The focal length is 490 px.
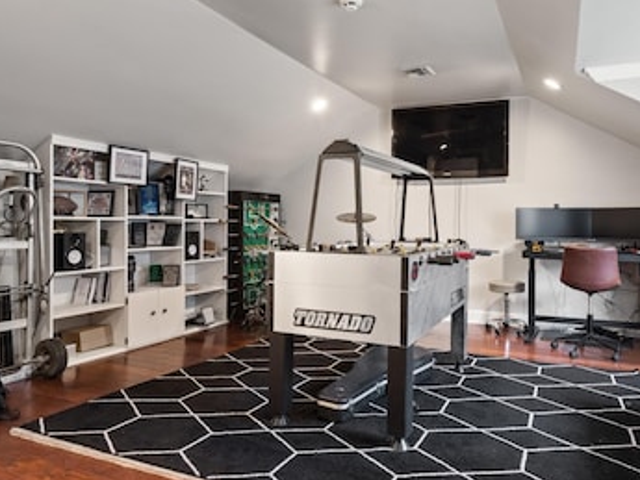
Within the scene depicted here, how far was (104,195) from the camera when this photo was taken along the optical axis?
178 inches

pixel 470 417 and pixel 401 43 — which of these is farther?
pixel 401 43

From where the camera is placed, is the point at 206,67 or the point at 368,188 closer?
the point at 206,67

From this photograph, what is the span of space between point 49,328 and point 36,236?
709 millimetres

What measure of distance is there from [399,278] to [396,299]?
104mm

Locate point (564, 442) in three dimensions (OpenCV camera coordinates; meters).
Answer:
(1.29, 1.06, 2.45)

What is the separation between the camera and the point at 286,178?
6.50m

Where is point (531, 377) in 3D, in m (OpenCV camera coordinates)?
(1.57, 1.01, 3.47)

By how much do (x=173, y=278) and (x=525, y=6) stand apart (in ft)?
12.9

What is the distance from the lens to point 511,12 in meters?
2.70

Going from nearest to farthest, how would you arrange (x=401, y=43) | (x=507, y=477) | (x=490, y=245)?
1. (x=507, y=477)
2. (x=401, y=43)
3. (x=490, y=245)

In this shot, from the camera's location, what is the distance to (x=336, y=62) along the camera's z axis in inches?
162

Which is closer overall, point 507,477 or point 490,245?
point 507,477

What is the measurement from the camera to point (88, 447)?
2.61 m

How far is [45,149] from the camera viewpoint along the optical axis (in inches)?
157

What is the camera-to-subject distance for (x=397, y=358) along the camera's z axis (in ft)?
8.12

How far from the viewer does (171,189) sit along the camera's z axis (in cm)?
498

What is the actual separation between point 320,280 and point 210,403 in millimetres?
1179

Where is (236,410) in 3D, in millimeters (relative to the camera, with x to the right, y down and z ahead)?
(-478, 1017, 3038)

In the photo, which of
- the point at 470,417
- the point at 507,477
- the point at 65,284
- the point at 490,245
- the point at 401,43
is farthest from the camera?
the point at 490,245

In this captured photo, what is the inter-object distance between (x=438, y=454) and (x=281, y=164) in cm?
436

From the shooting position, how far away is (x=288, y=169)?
6.35 m

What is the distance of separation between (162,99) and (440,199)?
318 centimetres
